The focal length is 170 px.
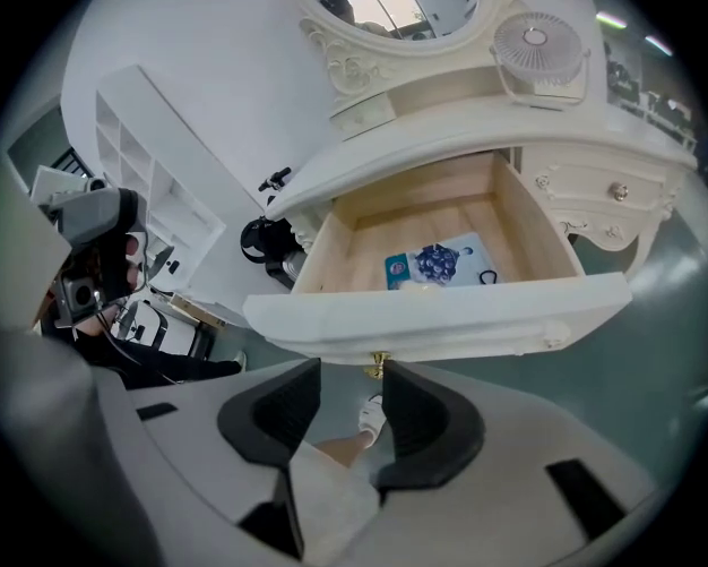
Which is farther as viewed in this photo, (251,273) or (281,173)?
(251,273)

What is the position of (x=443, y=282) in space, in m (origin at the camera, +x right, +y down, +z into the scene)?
(0.120, -0.001, 0.213)

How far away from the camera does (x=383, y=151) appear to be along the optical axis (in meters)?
0.211

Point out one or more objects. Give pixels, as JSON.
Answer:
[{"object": "small brass knob", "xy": [379, 362]}]

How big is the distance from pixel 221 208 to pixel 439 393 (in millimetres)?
1049

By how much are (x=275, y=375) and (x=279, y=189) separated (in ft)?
2.783

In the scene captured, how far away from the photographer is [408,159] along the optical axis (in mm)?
192

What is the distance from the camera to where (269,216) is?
0.345m

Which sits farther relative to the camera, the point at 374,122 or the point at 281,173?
the point at 281,173

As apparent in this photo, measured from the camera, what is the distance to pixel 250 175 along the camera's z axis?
0.721 m

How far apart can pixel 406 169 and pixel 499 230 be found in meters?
0.168

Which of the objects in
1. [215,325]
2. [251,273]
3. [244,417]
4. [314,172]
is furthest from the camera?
[215,325]

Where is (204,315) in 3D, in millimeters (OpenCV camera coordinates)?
(-1597, 344, 1472)

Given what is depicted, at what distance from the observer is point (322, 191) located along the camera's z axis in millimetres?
258

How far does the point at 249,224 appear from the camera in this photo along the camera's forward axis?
0.678 metres

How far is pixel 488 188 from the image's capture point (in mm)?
244

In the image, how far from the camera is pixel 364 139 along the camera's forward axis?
32.6 centimetres

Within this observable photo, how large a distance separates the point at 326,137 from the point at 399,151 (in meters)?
0.527
